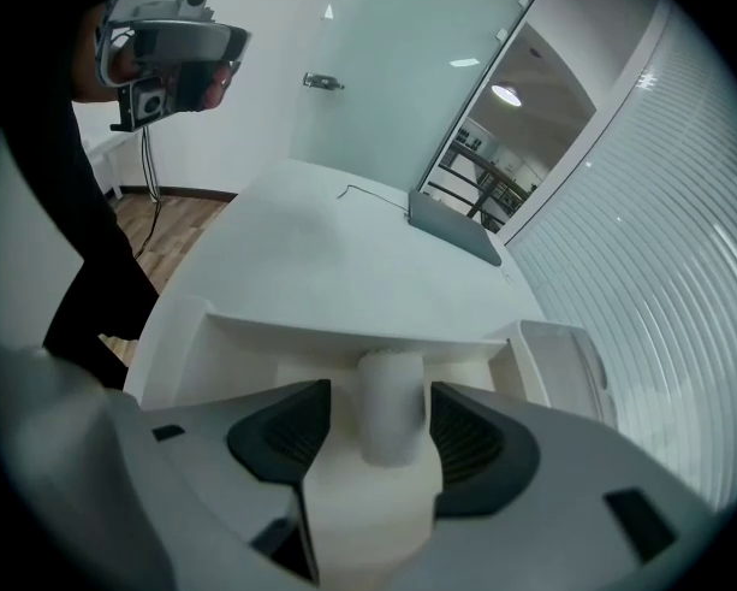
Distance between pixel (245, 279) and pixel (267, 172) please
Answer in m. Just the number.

0.246

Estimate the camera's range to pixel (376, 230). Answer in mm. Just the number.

246

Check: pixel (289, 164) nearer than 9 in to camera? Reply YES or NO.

NO.

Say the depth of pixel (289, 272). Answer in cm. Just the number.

16.5

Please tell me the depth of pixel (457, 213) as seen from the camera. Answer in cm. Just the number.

37.3

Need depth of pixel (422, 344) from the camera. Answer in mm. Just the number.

116

